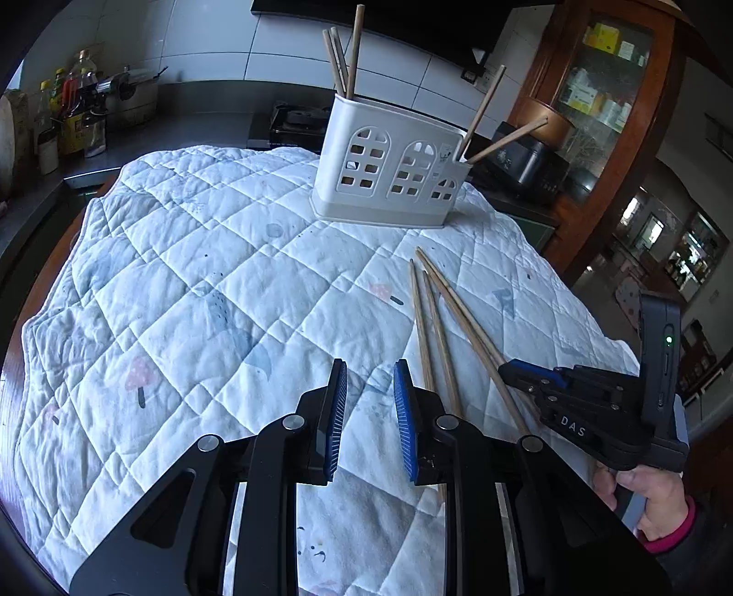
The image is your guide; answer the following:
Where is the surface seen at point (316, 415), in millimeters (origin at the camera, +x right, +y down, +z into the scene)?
(-16, 36, 81)

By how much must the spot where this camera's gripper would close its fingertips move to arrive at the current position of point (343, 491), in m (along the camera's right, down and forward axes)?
(-0.014, 0.075, 0.001)

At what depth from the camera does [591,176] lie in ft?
2.704

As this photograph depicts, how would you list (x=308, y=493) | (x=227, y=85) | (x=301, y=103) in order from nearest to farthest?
(x=308, y=493) → (x=227, y=85) → (x=301, y=103)

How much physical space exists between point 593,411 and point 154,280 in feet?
1.143

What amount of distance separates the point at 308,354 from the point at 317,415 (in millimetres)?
115

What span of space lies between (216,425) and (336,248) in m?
0.203

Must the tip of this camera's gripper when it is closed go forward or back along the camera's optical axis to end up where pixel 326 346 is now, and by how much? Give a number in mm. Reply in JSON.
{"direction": "forward", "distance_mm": 71}

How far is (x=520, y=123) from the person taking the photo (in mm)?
818

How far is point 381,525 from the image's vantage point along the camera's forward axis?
0.397 feet

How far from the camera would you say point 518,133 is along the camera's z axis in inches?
10.79

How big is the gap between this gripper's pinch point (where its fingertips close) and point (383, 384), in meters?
0.068

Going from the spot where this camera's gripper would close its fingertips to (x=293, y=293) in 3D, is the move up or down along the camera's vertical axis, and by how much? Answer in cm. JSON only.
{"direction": "up", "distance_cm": 3.8}

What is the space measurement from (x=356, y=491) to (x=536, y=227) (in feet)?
3.443

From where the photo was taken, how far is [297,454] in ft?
0.217

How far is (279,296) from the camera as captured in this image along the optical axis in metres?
0.221

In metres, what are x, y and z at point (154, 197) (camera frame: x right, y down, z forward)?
(-0.273, -0.126, 0.266)

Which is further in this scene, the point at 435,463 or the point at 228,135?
the point at 228,135

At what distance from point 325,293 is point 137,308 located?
6.39 inches

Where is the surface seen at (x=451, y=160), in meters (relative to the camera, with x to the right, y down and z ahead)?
(0.102, -0.169, 0.312)

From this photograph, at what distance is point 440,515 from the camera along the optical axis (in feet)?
0.430

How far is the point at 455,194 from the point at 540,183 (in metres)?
0.737

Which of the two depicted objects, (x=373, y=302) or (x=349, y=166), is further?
(x=349, y=166)

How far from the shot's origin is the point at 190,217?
0.260 metres

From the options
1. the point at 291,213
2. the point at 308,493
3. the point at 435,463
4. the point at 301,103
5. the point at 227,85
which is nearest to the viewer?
the point at 435,463

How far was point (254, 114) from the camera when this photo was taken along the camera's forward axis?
74.2cm

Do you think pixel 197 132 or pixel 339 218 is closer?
pixel 339 218
